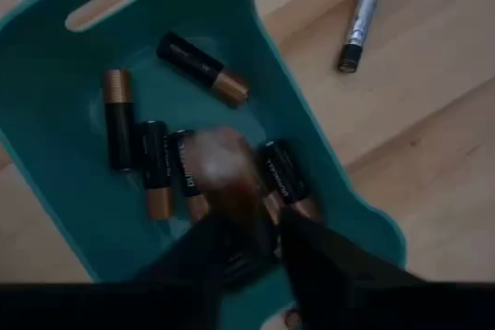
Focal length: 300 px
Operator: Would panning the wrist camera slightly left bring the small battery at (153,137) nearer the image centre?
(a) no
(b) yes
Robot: b
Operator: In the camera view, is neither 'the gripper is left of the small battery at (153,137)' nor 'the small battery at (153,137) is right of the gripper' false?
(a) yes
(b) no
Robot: b
